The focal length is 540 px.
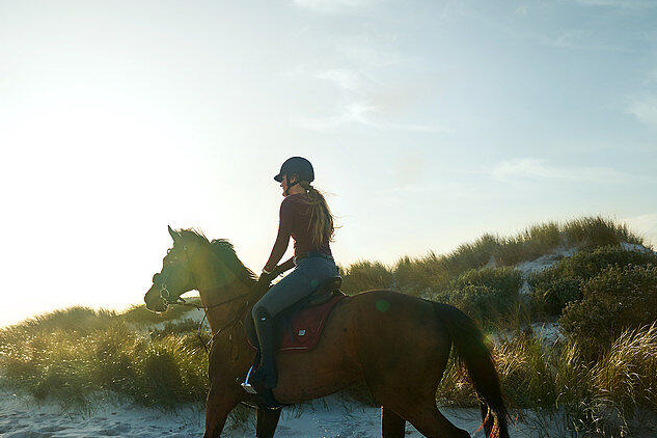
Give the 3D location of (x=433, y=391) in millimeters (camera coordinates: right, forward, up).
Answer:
(761, 3946, -1281)

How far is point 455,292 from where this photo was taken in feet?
39.4

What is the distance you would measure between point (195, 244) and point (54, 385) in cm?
554

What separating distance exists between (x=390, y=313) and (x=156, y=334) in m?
8.85

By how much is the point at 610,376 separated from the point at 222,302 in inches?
151

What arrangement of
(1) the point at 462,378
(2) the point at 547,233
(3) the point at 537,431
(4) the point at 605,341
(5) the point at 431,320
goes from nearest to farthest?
(5) the point at 431,320 → (3) the point at 537,431 → (1) the point at 462,378 → (4) the point at 605,341 → (2) the point at 547,233

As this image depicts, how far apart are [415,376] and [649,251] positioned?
11.0 metres

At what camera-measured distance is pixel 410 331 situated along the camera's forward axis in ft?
13.1

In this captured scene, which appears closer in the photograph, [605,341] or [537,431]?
[537,431]

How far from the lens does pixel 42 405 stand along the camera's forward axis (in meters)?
8.39

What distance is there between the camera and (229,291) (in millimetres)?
4948

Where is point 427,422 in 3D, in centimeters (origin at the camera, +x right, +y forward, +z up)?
(70, 385, -148)

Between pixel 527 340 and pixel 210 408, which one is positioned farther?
pixel 527 340

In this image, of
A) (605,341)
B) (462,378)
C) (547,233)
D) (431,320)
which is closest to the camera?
(431,320)

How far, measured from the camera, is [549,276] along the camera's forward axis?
1192 centimetres

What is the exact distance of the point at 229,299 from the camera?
193 inches

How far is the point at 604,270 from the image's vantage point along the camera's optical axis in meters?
10.9

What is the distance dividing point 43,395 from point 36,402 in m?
0.13

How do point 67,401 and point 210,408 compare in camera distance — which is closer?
point 210,408

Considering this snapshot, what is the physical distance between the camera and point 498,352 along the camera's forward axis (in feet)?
23.5

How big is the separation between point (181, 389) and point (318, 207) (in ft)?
15.6

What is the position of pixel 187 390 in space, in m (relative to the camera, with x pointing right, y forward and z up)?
(-2.14, 7.87, -2.61)

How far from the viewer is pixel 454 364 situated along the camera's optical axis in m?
7.03
